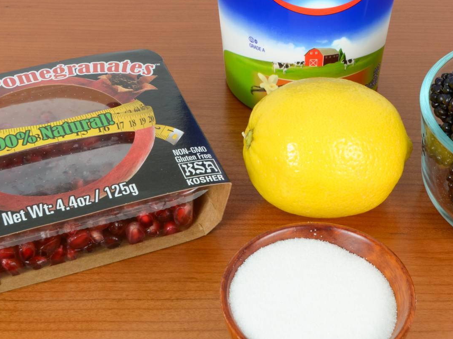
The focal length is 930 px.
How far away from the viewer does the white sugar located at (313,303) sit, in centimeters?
42.6 centimeters
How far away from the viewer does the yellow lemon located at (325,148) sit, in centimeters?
46.3 centimeters
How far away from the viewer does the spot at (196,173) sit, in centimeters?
46.8 centimeters
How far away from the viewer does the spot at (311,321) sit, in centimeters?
41.9 centimeters
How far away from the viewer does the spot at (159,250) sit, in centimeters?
48.3 centimeters
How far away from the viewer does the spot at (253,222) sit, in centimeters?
50.3 centimeters
